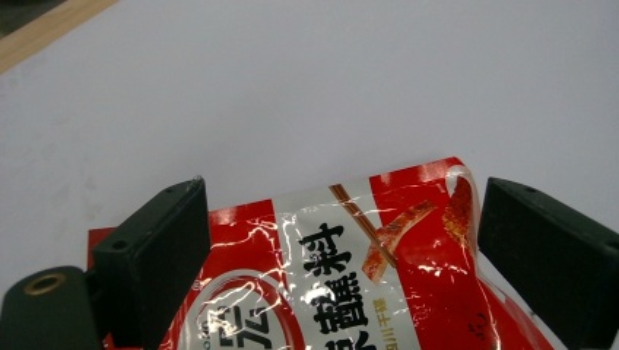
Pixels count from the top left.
Farther one, point 12,117 or the packet at 343,277? Answer in JSON. Answer: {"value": "point 12,117"}
Tell me the distance between the camera and point 409,180. (Unit: centimeters) Answer in JSON. Answer: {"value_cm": 17.9}
Guess how far point 66,107 is from the lens. (Unit: centimeters) Answer in JSON. Answer: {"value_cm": 25.2}
Point 409,180 to the packet at 343,277, how far in centimeters? Answer in JSON. Answer: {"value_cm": 6.5}
What's the depth of point 238,101 in this frame in centimeters? Answer in JSON. Answer: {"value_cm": 23.7}
